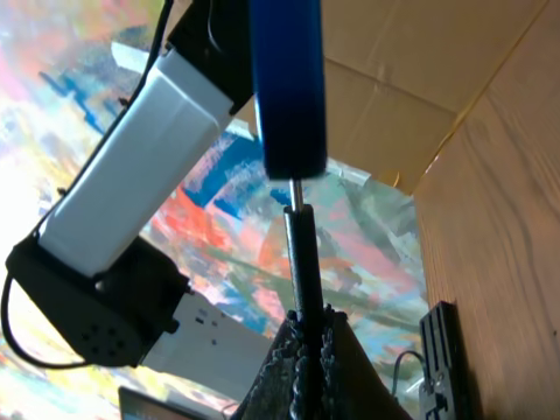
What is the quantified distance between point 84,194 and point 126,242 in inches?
1.79

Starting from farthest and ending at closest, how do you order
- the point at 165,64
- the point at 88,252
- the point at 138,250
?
1. the point at 138,250
2. the point at 88,252
3. the point at 165,64

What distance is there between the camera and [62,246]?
285 millimetres

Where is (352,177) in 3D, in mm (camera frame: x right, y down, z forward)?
(171, -75, 872)

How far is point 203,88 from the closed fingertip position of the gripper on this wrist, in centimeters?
17.7

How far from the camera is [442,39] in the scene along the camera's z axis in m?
0.64

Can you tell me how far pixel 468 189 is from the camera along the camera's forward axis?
1.983 feet

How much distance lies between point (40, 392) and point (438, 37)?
2396 mm

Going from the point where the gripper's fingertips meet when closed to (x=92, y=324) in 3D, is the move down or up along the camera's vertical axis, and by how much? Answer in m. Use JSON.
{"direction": "down", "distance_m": 0.052}

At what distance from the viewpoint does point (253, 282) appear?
1.19m

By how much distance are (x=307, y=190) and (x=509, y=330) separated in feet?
1.91

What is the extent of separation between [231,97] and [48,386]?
227.4 centimetres

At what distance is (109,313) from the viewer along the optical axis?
11.41 inches

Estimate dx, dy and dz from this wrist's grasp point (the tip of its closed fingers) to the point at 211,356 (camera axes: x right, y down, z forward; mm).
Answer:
(-64, 93, 238)

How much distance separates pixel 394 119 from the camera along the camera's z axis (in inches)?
29.66

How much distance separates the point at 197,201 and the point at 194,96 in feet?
2.66

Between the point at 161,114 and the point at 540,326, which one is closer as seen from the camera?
the point at 161,114

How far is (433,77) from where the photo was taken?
0.68 metres

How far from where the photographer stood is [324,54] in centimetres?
70.2

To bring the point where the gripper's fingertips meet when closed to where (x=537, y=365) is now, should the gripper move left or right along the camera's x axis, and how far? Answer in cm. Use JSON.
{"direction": "right", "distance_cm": 25.0}

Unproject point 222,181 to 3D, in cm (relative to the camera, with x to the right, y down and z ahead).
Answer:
(-14.3, -7.2, 96.5)

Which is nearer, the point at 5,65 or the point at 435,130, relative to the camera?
the point at 435,130

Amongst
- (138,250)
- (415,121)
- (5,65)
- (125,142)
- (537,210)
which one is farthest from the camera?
(5,65)

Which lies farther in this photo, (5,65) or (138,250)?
(5,65)

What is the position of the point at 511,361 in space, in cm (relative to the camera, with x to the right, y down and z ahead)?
(25.0, 16.3, 39.2)

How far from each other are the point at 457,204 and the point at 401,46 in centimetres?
29.9

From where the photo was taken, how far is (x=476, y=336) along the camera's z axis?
462 mm
